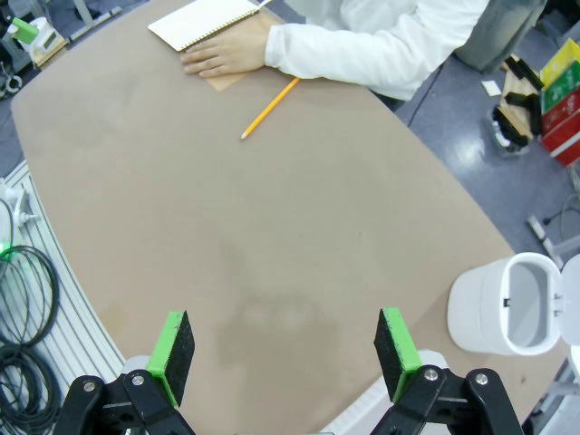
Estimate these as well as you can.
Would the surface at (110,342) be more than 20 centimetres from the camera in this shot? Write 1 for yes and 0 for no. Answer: 1
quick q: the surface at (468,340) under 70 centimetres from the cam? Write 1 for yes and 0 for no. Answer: 1
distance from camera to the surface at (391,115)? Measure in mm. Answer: ~550 millimetres
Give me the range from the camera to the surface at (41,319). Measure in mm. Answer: ~536 millimetres
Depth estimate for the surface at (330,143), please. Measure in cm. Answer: ~52 centimetres
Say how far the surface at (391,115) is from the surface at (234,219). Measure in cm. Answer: ~33 centimetres
